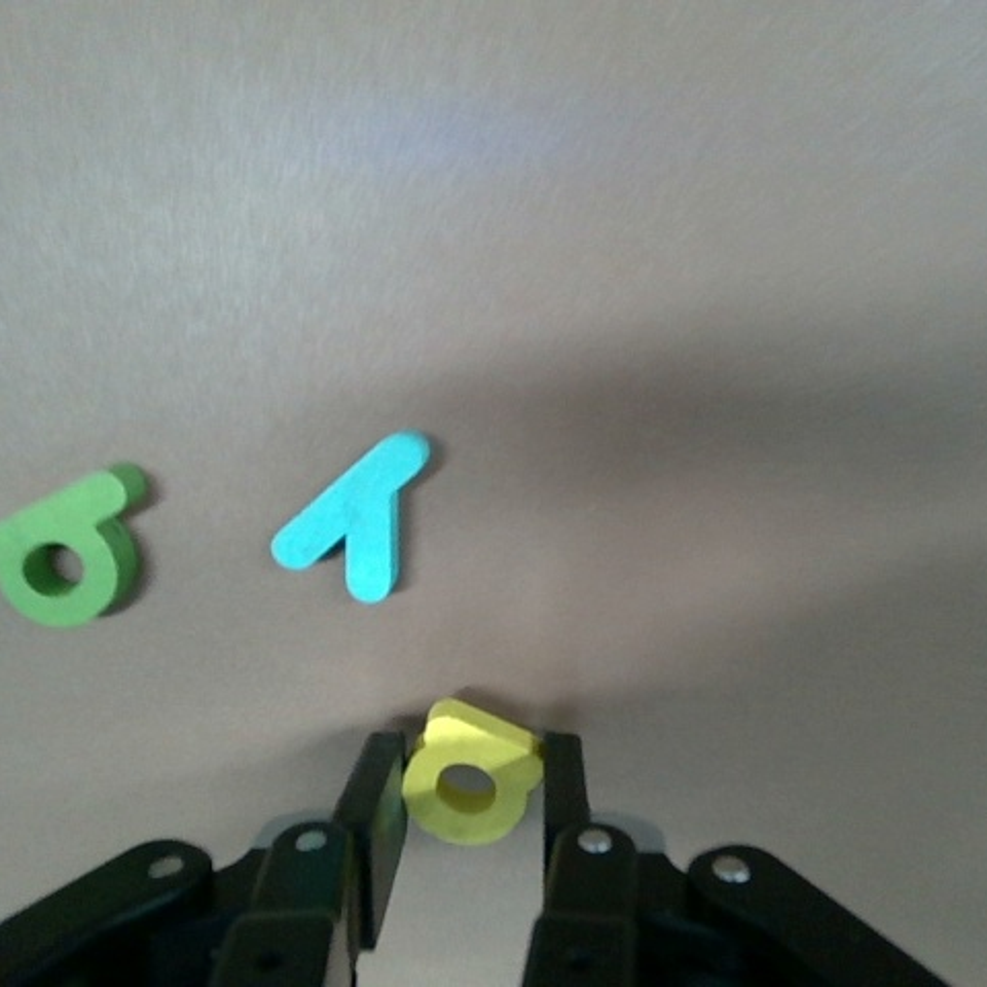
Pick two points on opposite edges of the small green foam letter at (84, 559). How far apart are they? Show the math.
Physical span ≈ 2.3 cm
Edge pixels: (51, 496), (109, 608)
Span in pixels = √((109 - 51)² + (608 - 496)²) = 126 px
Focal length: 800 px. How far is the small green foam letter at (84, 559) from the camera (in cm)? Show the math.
Depth = focal length × physical span / span in pixels = 800 × 2.3 / 126 = 14.6 cm
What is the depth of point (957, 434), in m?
0.150
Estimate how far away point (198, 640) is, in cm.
16.2
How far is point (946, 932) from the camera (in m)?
0.175
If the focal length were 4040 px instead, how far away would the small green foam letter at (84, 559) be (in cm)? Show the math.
Depth = focal length × physical span / span in pixels = 4040 × 2.3 / 126 = 73.7 cm
